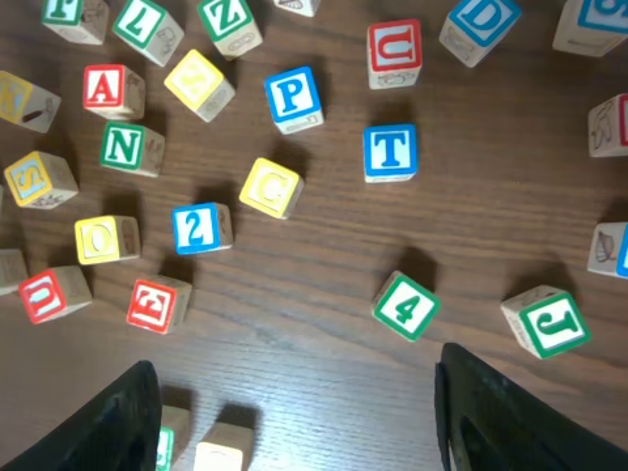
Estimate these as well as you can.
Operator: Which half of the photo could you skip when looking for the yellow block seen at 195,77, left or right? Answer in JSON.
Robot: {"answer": "right"}
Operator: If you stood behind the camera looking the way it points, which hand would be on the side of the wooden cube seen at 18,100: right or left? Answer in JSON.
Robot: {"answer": "left"}
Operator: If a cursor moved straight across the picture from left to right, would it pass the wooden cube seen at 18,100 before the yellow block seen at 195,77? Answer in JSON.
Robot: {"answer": "yes"}
